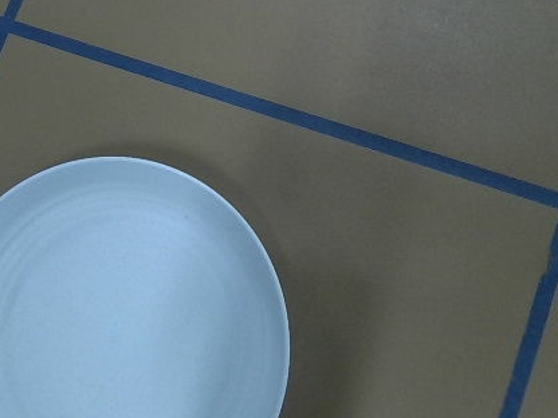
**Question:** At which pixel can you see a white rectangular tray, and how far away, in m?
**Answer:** not in this picture

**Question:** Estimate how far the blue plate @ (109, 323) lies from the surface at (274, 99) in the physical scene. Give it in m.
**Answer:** 0.181 m

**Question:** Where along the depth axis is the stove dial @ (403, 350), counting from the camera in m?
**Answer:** no stove dial visible

